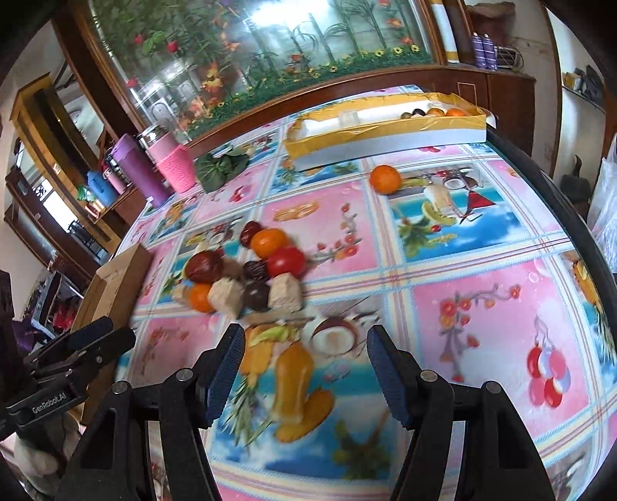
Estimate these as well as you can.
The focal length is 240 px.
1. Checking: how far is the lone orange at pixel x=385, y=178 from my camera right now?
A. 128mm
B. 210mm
B
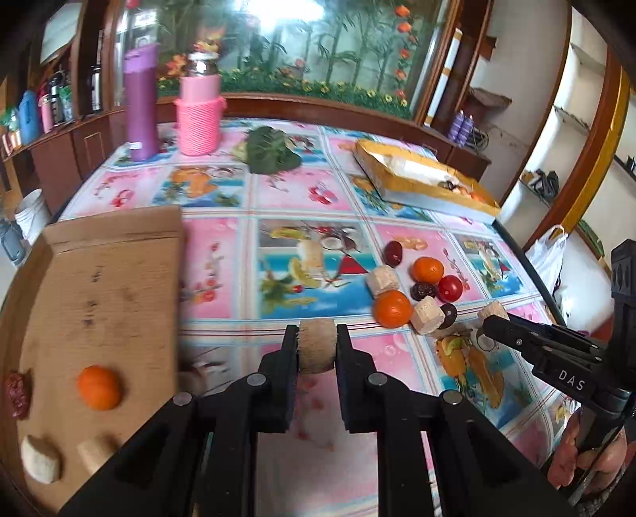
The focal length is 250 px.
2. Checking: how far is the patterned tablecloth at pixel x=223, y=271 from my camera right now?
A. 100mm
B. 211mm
B
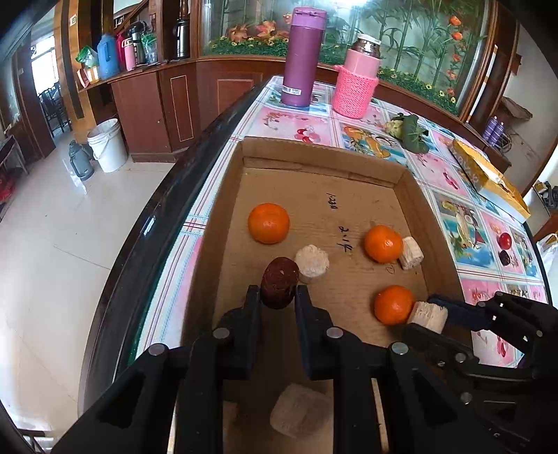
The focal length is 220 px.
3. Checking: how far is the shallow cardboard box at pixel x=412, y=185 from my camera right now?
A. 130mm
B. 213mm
B
